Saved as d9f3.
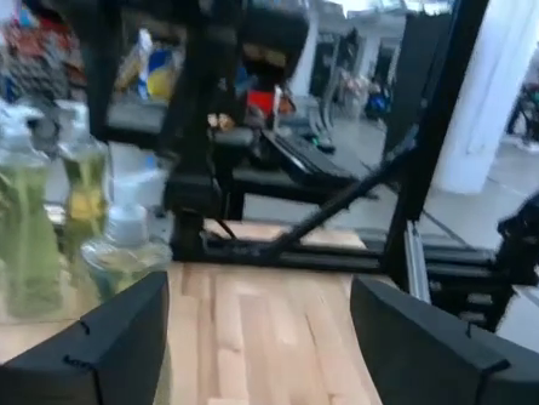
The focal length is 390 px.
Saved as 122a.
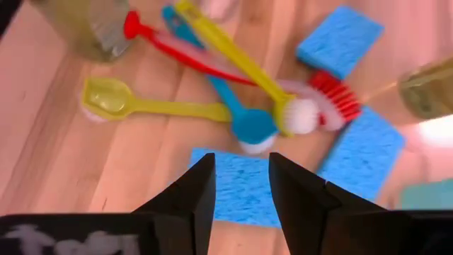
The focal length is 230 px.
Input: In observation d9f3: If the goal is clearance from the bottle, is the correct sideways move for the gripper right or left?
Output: right
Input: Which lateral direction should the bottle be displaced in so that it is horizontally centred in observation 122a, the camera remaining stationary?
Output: left
